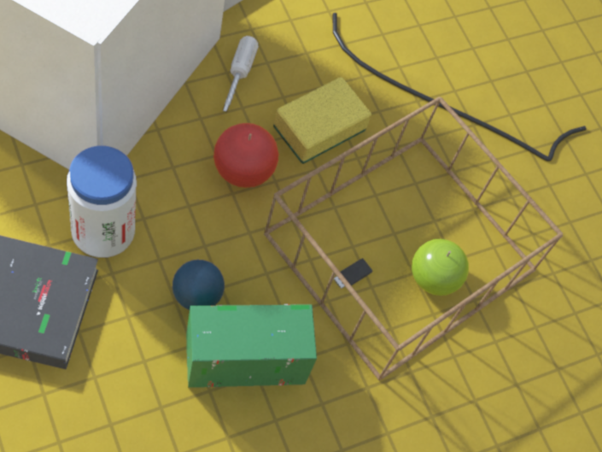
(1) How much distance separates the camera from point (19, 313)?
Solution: 4 ft
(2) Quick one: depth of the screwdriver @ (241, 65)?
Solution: 4 ft
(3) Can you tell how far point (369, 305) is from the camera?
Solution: 4 ft
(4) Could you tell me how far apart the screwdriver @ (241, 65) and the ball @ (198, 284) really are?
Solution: 1 ft
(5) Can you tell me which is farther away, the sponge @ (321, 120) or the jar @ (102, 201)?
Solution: the sponge
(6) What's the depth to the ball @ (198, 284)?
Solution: 4 ft
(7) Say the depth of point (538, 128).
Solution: 4 ft
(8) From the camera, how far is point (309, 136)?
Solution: 4 ft
